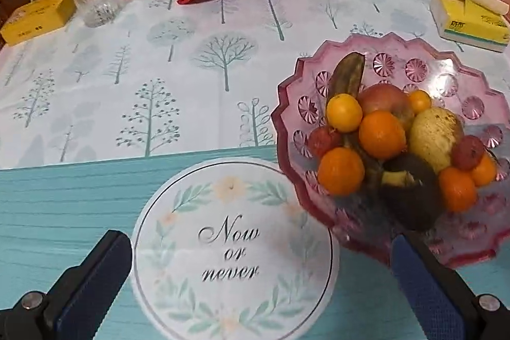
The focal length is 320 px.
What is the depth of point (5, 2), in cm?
118.9
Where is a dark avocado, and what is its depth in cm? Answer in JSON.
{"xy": [409, 190], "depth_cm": 24.4}
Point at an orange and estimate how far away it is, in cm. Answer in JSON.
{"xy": [383, 138], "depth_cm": 26.2}
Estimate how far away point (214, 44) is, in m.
0.46
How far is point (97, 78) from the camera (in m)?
0.44
